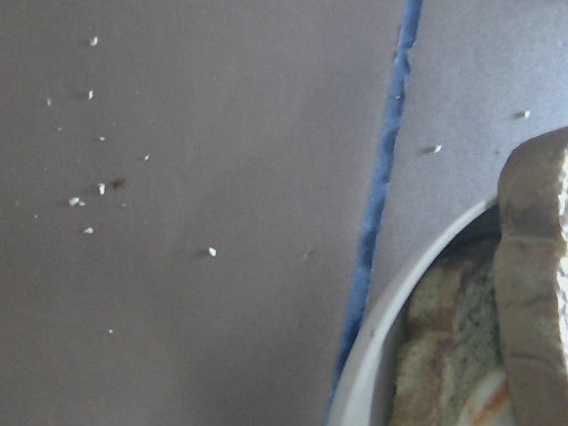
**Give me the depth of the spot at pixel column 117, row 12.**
19.3 centimeters

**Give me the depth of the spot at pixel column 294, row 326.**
21.3 centimeters

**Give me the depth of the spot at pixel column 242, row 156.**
20.9 centimeters

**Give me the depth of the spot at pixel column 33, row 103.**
18.0 centimeters

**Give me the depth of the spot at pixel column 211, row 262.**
20.2 centimeters

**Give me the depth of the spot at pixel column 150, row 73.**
19.7 centimeters

